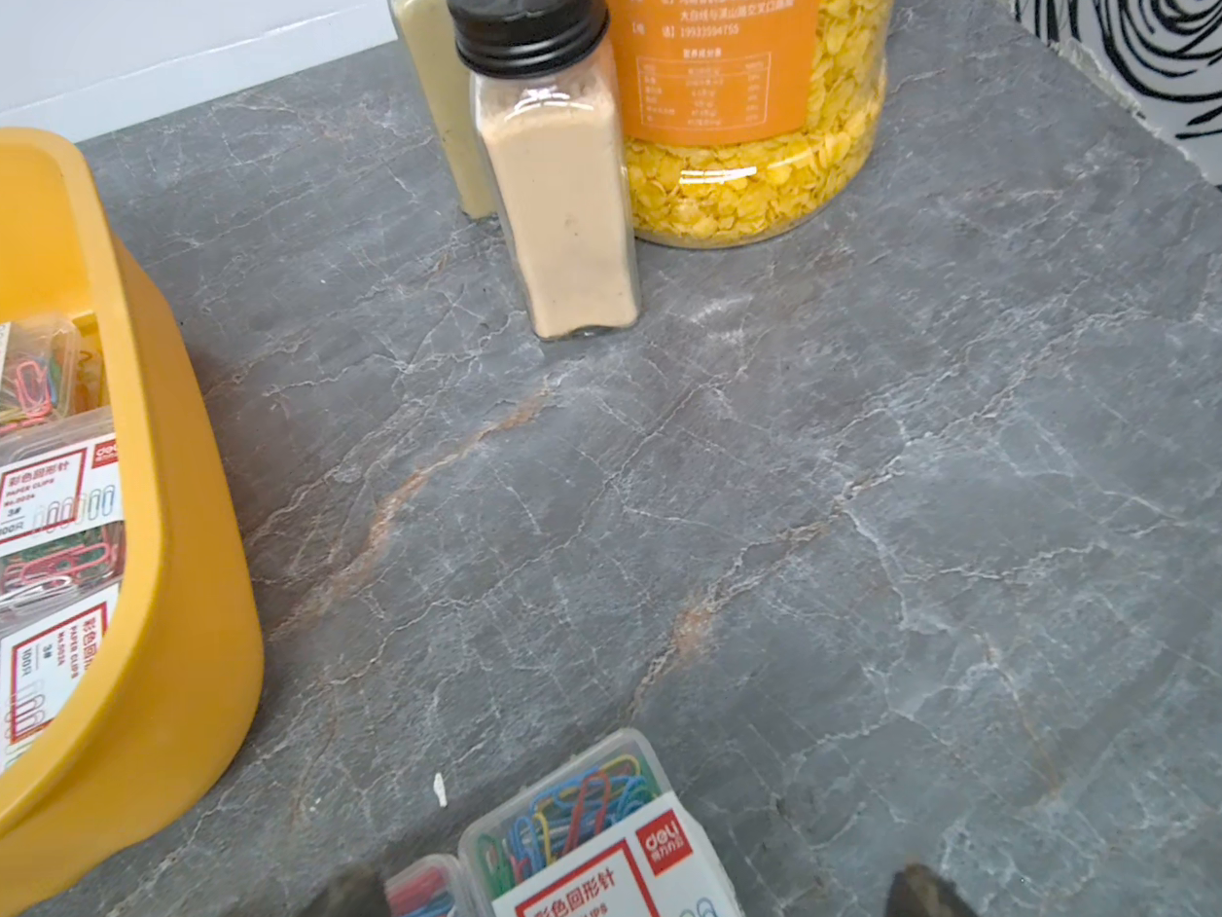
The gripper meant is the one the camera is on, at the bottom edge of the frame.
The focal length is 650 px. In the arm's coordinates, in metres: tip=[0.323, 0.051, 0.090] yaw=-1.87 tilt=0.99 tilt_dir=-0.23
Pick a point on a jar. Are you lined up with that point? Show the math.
Jar: at (748, 63)
Going straight down, the gripper lands at: (665, 912)
Offset right in the image ≈ 0.033 m
Offset up in the image ≈ 0.216 m
Image right, in the arm's axes = (cos(yaw), sin(yaw)) = (cos(-1.87), sin(-1.87)) = (-0.295, -0.956)
Image up, in the arm's axes = (-sin(yaw), cos(yaw)) = (0.956, -0.295)
Move = offset right × image right + offset up × image up = 0.033 × (-0.295, -0.956) + 0.216 × (0.956, -0.295) = (0.197, -0.095) m
Target = tip + move = (0.323, 0.051) + (0.197, -0.095) = (0.520, -0.044) m
Length of the move = √(0.197² + (-0.095)²) = 0.219 m
Lined up (within 0.02 m)? 0.219 ≥ 0.02, so no
